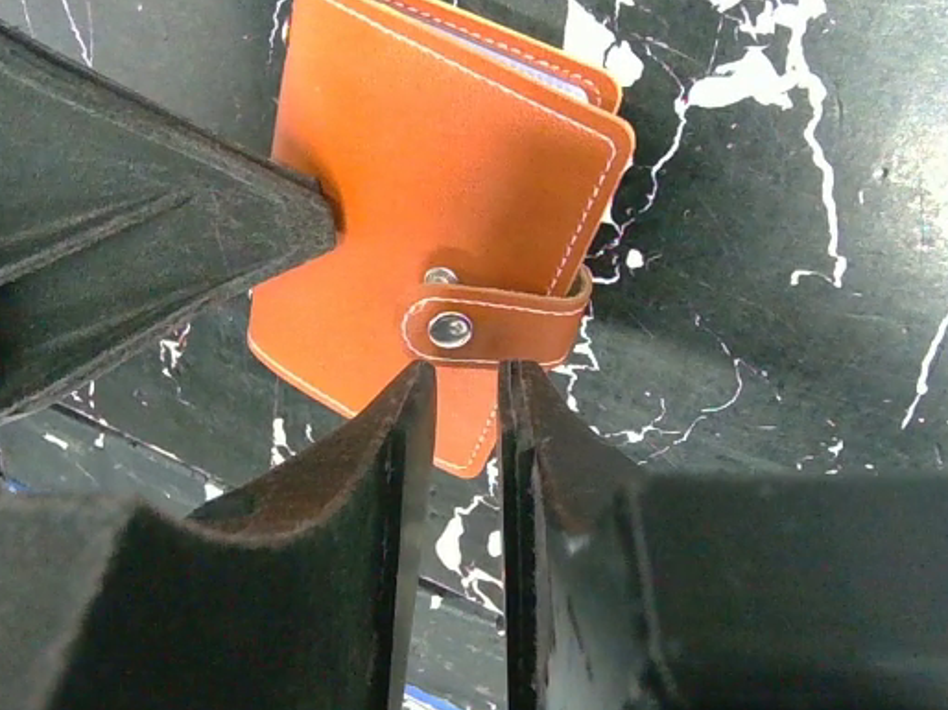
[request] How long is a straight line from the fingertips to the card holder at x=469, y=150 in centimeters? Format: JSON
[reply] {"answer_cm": 4.5}
